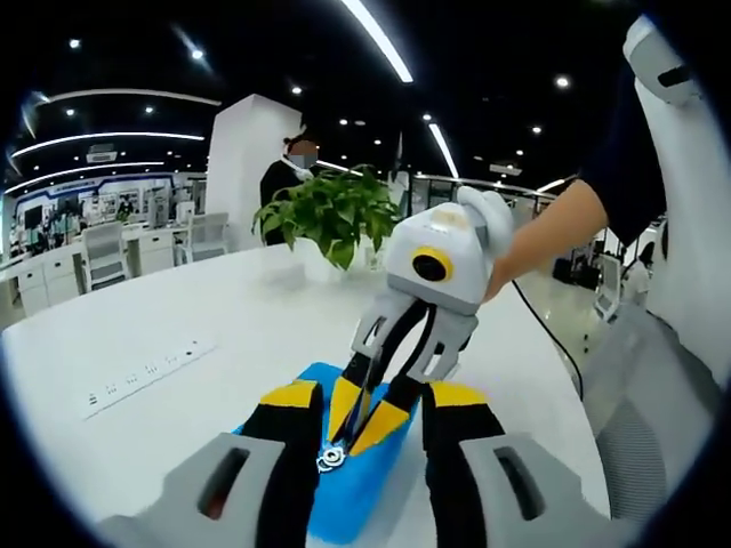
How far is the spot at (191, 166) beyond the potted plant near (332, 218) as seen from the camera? That's about 3503 mm.
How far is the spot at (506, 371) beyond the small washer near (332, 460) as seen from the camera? That's about 148 mm.
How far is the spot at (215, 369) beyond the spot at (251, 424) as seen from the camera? That's about 208 mm.
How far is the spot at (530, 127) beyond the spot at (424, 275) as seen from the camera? That's about 2807 mm.
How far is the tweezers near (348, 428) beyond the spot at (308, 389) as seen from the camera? That's about 40 mm.
